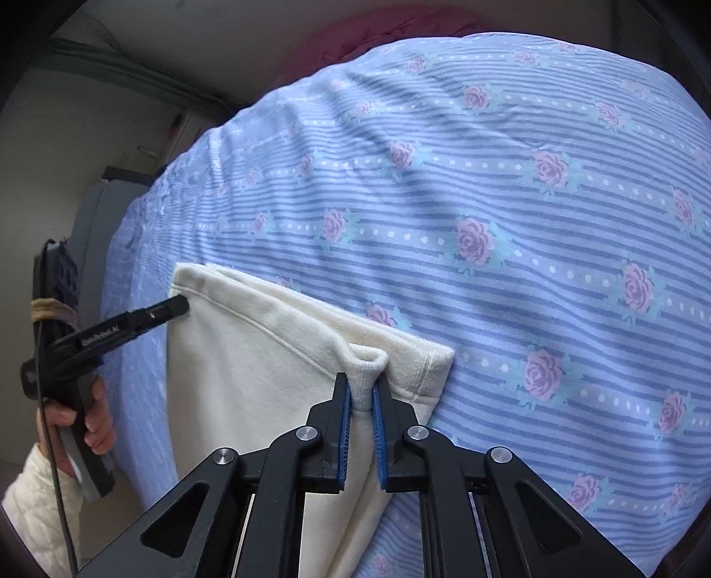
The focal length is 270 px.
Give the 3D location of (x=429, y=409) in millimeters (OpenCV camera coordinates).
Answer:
(33, 49, 120)

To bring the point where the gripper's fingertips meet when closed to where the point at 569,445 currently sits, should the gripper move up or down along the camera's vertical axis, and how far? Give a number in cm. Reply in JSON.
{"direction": "down", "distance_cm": 2.6}

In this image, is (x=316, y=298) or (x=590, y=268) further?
(x=316, y=298)

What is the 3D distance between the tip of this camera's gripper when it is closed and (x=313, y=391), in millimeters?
35

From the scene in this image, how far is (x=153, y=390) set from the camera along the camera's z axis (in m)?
0.381

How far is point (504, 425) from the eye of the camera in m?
0.101

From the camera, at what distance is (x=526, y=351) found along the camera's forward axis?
102 millimetres

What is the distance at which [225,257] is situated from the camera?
0.794ft

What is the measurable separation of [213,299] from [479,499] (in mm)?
211

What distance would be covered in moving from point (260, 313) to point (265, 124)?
23.5 cm

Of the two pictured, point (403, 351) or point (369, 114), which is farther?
point (369, 114)

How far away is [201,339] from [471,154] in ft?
0.782

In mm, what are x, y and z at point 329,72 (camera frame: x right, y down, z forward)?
(-34, -250, 215)

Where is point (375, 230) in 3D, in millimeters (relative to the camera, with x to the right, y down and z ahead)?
(8, -42, 150)

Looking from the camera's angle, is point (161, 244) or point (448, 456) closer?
point (448, 456)

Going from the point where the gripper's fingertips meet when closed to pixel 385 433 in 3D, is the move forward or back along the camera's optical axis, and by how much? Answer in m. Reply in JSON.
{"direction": "back", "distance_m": 0.048}

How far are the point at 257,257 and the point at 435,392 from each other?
16.9 cm

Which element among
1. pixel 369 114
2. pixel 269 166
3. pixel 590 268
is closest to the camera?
pixel 590 268

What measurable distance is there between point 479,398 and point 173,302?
0.242m

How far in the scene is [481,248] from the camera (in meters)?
0.118

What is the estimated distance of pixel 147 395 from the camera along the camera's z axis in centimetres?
41.1

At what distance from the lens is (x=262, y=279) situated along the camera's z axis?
18.6 cm

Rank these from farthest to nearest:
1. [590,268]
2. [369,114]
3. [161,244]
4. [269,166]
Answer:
[161,244], [269,166], [369,114], [590,268]

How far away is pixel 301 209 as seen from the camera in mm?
187

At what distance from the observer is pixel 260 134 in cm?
25.6

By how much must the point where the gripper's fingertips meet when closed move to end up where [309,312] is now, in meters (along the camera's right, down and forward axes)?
(-0.031, -0.032, 0.029)
